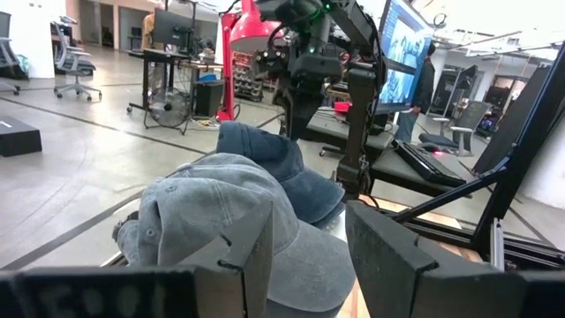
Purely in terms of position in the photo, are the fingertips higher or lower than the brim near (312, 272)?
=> higher
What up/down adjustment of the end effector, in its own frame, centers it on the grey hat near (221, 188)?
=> 4.2cm down
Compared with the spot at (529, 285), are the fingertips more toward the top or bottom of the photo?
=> top
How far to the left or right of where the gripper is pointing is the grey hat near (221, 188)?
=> 6.1cm left
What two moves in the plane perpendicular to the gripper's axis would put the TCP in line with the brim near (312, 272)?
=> 1.3cm right / 11.7cm down
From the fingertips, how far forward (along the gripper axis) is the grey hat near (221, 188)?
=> 10.9cm
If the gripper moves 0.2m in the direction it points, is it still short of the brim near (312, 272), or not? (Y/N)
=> N
